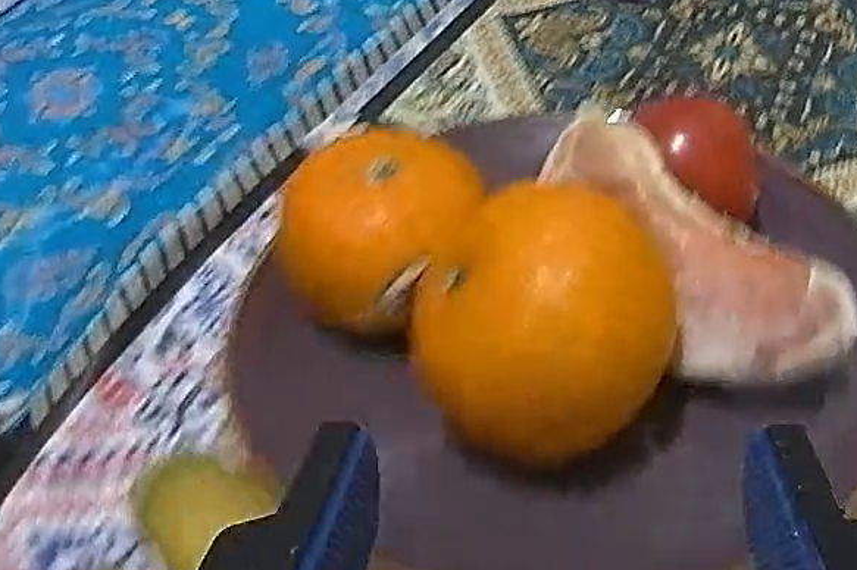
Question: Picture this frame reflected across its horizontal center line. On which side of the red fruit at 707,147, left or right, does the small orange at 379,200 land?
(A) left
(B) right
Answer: (A)

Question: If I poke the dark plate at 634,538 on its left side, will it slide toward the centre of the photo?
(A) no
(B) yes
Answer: (A)

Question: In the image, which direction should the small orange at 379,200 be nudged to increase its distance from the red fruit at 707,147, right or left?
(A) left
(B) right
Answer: (A)

